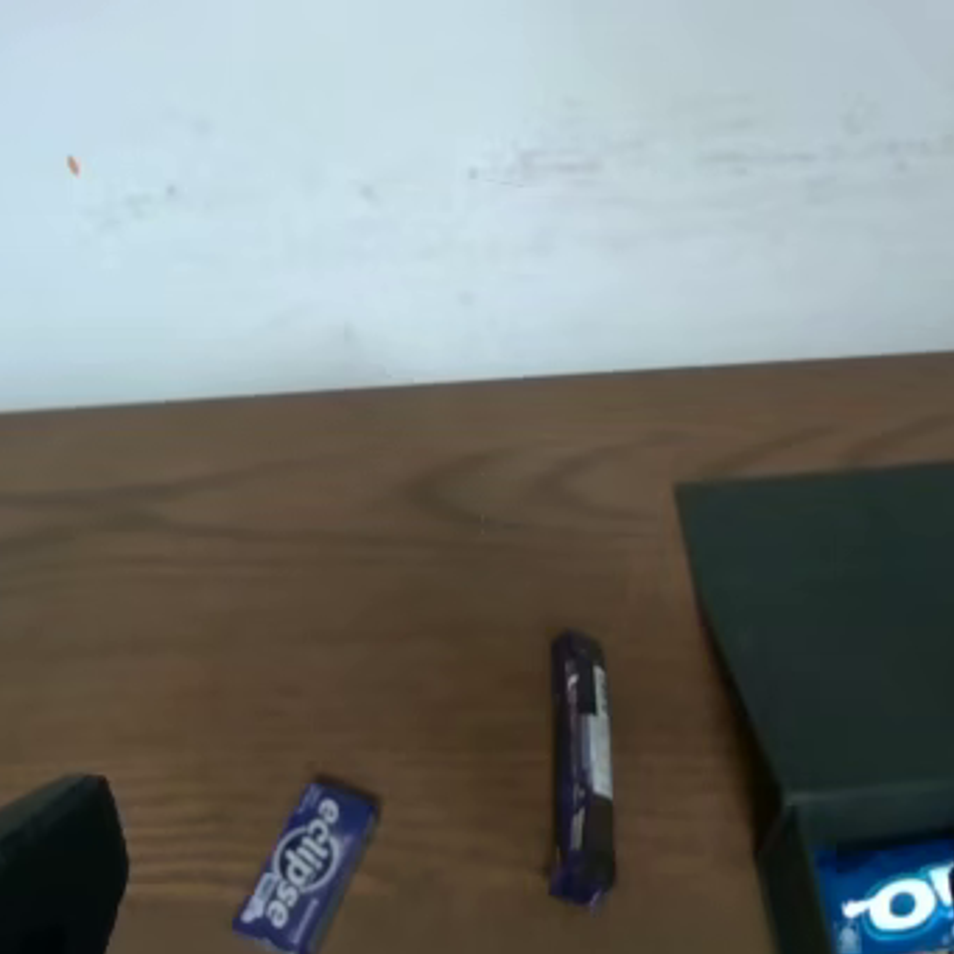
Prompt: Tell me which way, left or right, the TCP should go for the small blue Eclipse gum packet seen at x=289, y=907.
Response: left

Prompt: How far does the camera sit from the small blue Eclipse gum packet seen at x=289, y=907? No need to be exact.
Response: Its depth is about 422 mm.

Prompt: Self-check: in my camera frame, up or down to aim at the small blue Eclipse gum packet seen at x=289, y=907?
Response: Down, as the camera sees it.

